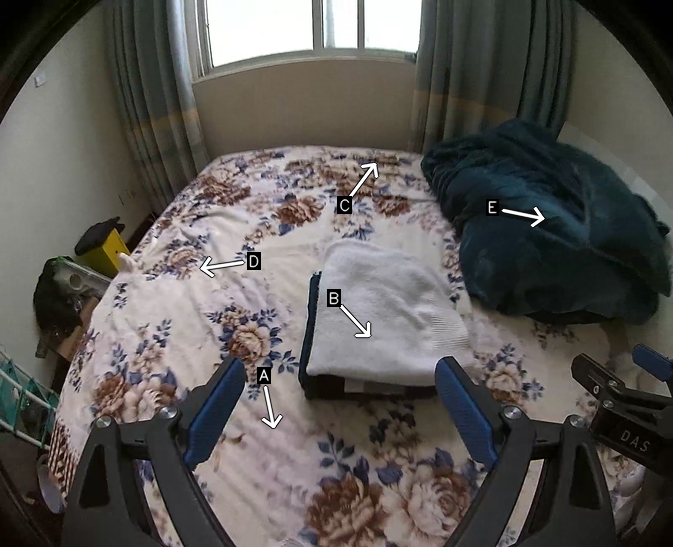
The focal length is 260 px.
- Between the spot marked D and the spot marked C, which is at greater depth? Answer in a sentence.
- I'd go with the spot marked C.
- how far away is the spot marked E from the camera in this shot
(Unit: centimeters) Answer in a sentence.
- I'd estimate 44.9 centimetres.
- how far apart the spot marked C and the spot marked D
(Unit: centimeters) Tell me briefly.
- About 78.3 centimetres apart.
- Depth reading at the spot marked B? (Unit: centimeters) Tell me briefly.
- Looks like 42.0 centimetres.
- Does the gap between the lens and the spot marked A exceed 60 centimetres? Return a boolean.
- false
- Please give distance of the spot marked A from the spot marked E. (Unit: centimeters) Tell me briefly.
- Roughly 72.1 centimetres.
